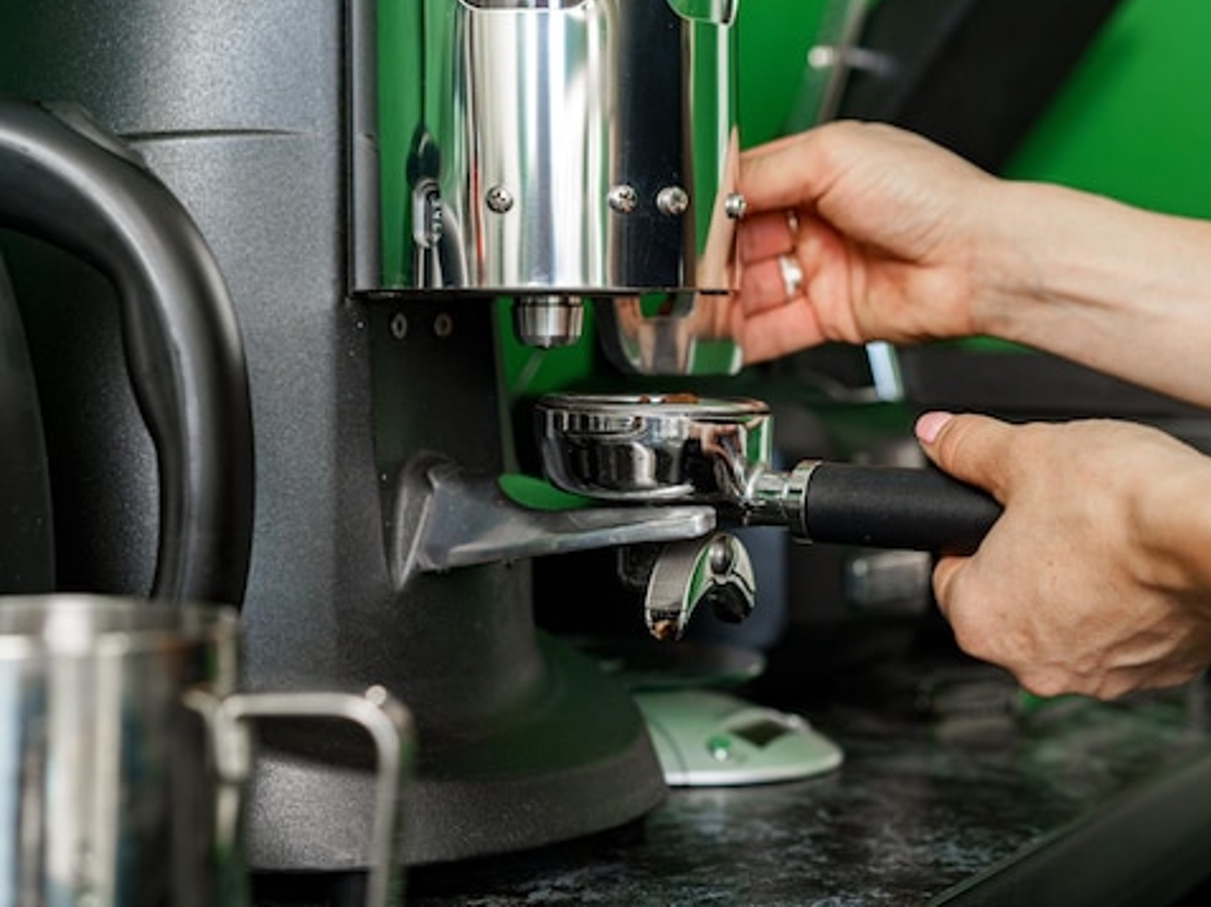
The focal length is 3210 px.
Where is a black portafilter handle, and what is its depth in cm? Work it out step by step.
Position in the image: (879, 506)
Edges: (760, 494), (996, 517)
Apparent span = √((996 − 760)² + (517 − 494)²) = 237 px
Physical span ≈ 7.2 cm
Distance = focal length × physical span ÷ apparent span = 3210 × 7.2 ÷ 237 = 97.5 cm
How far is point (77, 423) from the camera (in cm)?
92.8
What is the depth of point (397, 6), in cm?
93.6
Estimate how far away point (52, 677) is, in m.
0.669
